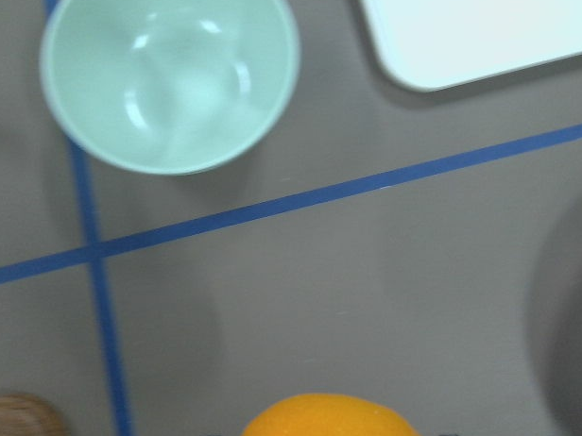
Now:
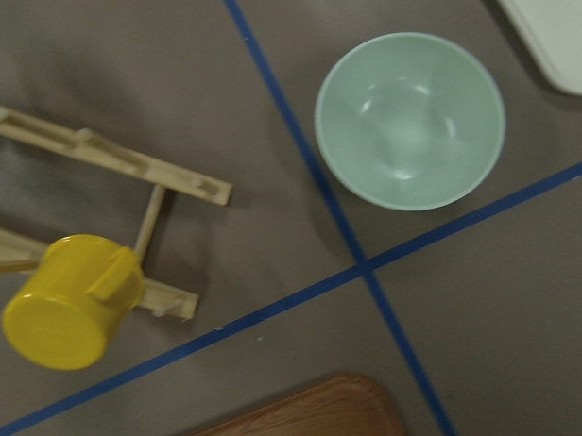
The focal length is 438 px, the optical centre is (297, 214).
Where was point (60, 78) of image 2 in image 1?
out of view
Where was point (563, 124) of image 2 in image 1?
[389, 117]
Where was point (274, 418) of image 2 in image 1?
out of view
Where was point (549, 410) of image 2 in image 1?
out of view
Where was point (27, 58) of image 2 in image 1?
out of view
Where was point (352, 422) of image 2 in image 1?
out of view
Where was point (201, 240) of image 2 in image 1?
out of view
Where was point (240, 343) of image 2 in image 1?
out of view
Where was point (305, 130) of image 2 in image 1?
hidden
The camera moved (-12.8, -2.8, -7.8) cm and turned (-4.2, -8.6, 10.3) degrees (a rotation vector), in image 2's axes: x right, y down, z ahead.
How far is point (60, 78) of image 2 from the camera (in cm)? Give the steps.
Match in image 1: out of view, so can't triangulate
Estimated depth ≈ 40.7 cm
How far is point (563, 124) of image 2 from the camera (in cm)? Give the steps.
Match in image 1: (389, 117)
Lens distortion: small
With the camera's turn undone = (389, 117) rotated by (4.2, 8.6, -10.3) degrees = (439, 56)
Shift in x = 439 − 563 = -124 px
Pixels from centre = 439 − 297 = 142 px
Depth = (focal length × move right − pixels from centre × move ahead) ÷ shift = (438 × (-12.8) − 142 × (-7.8)) ÷ (-124) = (-5606.4 − (-1107.6)) ÷ (-124) = -4498.8 ÷ (-124) = 36.3 cm
